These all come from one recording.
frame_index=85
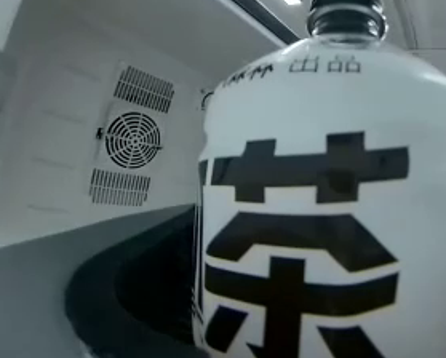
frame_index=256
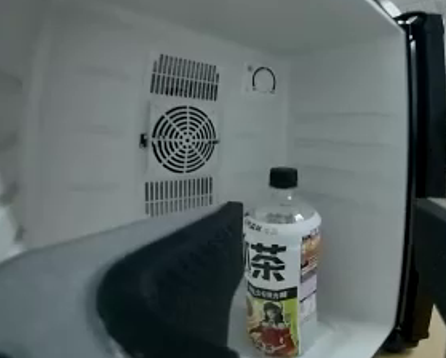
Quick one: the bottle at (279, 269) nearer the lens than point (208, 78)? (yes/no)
Yes
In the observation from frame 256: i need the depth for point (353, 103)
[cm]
28.0 cm
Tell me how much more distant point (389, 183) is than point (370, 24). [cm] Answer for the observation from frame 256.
6.5 cm
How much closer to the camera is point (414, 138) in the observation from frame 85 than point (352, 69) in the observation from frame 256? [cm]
20.8 cm
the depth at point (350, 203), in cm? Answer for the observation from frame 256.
31.8 cm
